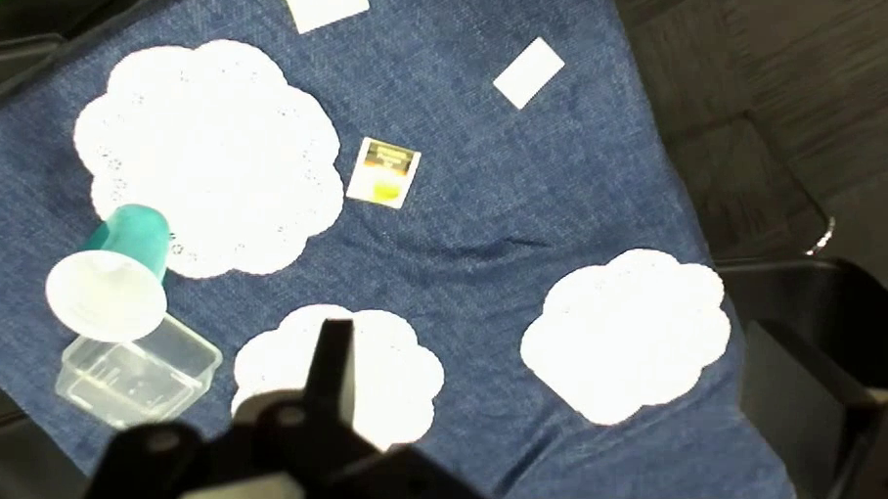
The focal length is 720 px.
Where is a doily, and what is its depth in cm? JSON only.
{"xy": [207, 144], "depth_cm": 68.2}
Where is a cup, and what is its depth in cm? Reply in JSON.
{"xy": [104, 284], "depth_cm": 64.4}
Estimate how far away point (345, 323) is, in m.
0.149
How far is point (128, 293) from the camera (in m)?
0.650
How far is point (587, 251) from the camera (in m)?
0.787
